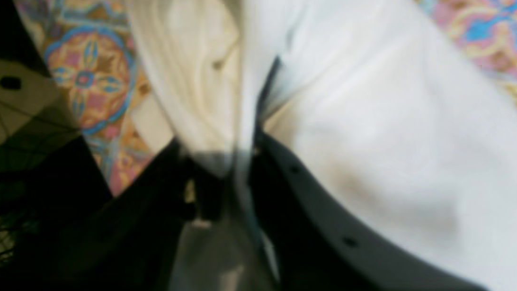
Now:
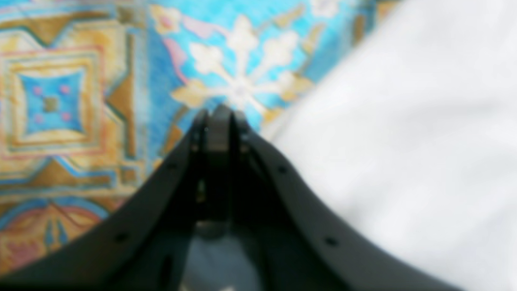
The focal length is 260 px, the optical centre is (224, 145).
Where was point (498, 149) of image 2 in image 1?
out of view
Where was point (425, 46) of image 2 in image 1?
out of view
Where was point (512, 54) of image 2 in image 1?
out of view
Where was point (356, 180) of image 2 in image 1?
out of view
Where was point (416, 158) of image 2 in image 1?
out of view
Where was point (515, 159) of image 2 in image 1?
out of view
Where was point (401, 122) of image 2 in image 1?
out of view
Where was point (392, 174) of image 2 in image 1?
out of view
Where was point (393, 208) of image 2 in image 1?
out of view
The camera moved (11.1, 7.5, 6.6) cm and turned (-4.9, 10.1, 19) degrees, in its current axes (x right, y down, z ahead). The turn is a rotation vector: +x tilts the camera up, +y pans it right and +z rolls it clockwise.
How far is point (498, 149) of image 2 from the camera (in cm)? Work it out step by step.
In image 1: out of view, so can't triangulate
Estimated depth ≈ 10.9 cm
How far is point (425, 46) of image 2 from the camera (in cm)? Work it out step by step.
In image 1: out of view, so can't triangulate
Estimated depth ≈ 10.6 cm
